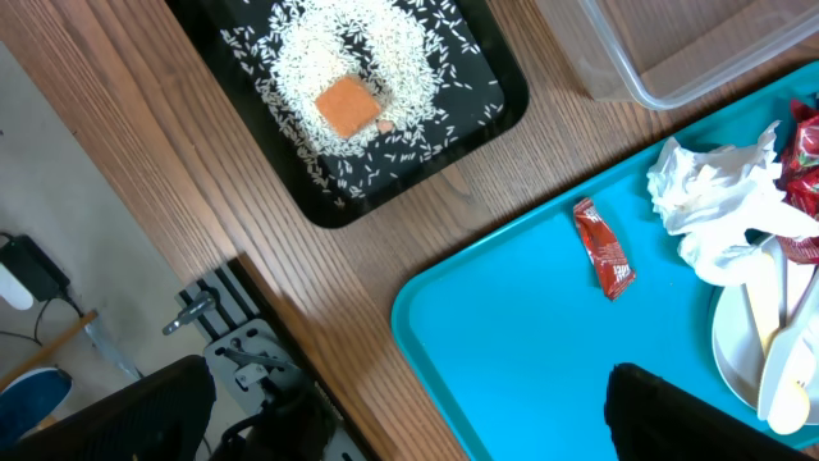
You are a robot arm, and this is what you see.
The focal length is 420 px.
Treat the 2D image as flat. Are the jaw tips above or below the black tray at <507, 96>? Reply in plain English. The jaw tips appear below the black tray at <507, 96> in the 2D image.
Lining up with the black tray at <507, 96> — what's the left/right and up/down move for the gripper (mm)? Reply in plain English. 75 mm to the right and 24 mm up in the gripper's own frame.
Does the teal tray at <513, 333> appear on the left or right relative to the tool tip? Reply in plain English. Right!
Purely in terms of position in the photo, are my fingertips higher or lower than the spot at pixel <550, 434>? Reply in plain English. The fingertips are higher in the photo.
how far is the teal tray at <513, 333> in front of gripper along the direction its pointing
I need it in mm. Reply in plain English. 219 mm from the fingertips.
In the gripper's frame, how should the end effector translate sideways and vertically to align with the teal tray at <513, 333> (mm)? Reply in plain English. To line the gripper up with the teal tray at <513, 333> in its own frame, it should move 91 mm to the right and 170 mm down.
